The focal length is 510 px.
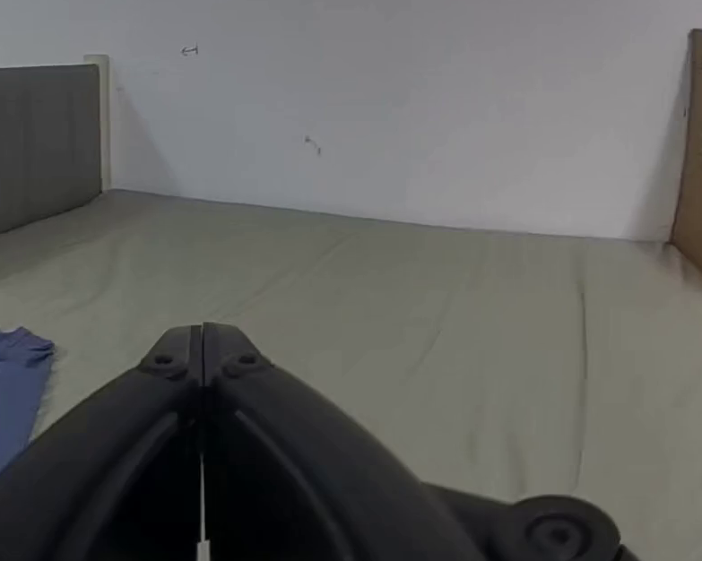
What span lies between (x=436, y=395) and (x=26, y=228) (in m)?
0.893

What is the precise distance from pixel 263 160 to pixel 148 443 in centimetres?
122.6

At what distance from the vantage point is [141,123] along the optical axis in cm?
125.0

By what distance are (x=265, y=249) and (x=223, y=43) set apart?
556 mm

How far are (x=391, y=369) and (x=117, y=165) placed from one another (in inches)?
41.32

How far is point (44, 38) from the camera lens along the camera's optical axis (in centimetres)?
118.7

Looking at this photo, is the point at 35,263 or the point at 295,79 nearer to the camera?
the point at 35,263

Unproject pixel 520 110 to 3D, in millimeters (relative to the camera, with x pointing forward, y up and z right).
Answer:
(1115, 358, 406)

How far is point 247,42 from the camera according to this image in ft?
3.705

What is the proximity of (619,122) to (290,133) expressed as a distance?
2.644 ft

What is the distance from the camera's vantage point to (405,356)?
0.696 metres

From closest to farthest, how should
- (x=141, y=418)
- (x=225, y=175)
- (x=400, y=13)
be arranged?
(x=141, y=418) → (x=400, y=13) → (x=225, y=175)

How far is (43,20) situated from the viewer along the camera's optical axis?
1.163m

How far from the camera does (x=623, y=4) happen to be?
0.983 m

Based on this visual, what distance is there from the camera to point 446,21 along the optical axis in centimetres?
105.6

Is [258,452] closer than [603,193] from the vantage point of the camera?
Yes

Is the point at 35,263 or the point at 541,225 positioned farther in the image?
the point at 541,225

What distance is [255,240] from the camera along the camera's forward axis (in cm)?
105.2

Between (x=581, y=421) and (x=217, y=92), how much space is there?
3.532ft

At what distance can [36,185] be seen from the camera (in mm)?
992

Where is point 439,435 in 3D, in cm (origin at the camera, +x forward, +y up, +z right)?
(55.4, -17.0, 10.1)

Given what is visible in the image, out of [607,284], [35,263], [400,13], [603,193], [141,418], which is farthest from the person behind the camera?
[603,193]

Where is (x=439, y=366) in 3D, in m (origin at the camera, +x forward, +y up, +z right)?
(0.679, -0.114, 0.118)
